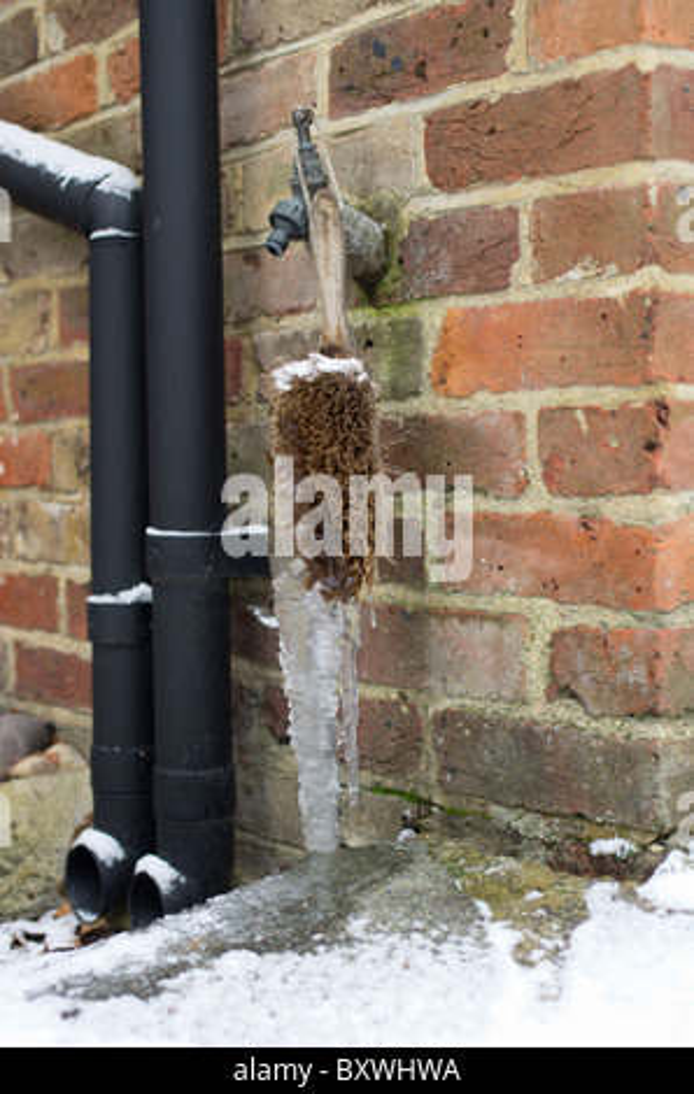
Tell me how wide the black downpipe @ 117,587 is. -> The true width of the black downpipe @ 117,587 is 4 centimeters.
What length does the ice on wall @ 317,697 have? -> The object referred to as the ice on wall @ 317,697 is roughly 21 centimeters long.
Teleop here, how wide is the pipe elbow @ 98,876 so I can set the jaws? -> From the image, the width of the pipe elbow @ 98,876 is estimated at 5 centimeters.
